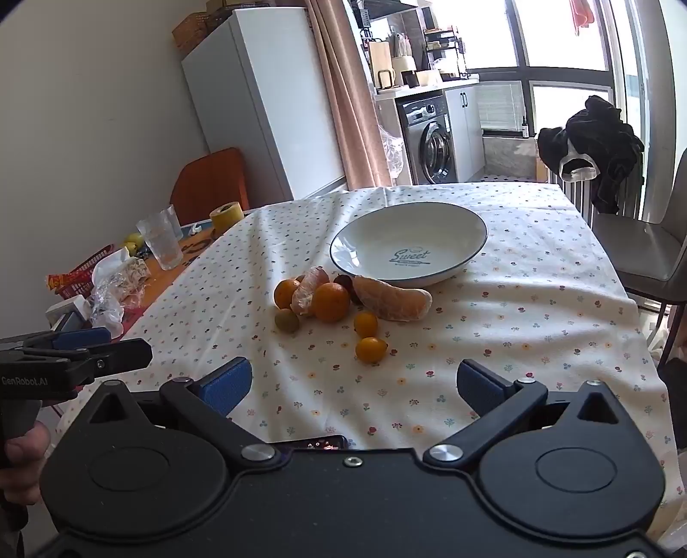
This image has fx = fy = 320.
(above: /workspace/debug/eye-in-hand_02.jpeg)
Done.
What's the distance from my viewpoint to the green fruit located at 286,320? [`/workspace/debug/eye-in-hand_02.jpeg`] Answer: 0.349 metres
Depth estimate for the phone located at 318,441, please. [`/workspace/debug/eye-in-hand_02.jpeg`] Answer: 0.227 metres
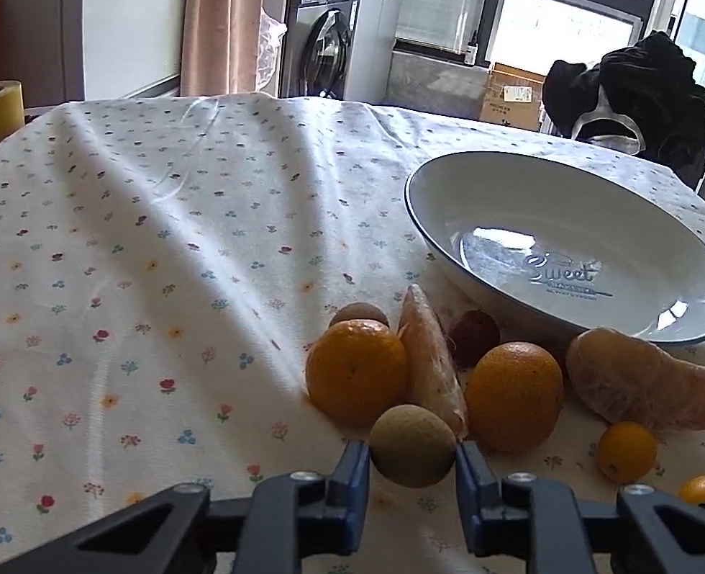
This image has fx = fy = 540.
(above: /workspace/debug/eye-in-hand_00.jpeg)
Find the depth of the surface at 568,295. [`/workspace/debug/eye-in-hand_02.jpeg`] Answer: 0.283 metres
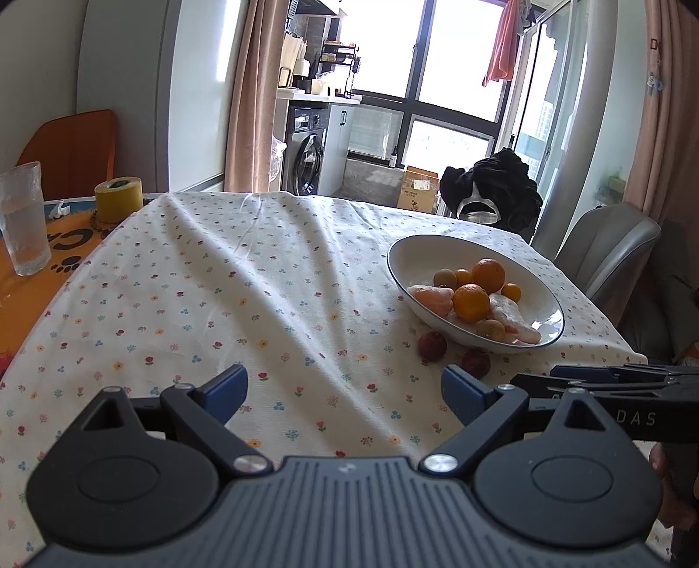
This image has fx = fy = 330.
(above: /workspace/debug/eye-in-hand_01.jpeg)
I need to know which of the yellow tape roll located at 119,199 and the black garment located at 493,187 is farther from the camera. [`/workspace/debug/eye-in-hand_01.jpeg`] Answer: The black garment
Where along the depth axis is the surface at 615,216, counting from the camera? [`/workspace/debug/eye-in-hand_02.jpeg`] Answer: 0.924 metres
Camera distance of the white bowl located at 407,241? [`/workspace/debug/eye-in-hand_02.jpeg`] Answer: 0.453 metres
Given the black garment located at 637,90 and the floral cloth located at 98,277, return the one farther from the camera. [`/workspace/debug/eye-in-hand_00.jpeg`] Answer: The black garment
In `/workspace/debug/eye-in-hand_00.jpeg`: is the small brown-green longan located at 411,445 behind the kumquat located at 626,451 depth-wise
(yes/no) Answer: No
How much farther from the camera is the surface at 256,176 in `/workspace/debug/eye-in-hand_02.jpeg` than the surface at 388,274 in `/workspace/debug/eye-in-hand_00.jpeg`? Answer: 0.961 metres
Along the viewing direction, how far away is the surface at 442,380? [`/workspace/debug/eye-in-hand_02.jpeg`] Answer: 0.255 metres
